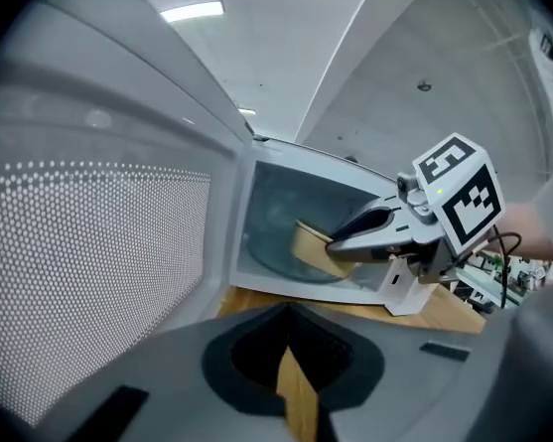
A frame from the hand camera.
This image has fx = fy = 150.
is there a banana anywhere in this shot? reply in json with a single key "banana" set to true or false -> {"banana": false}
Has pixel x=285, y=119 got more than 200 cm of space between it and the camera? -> Yes
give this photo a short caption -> gripper holding a tan item at an open microwave
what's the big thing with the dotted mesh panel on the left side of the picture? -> an open microwave door
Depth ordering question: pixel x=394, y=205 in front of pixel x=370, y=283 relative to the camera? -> Yes
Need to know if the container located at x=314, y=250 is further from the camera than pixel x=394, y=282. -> No
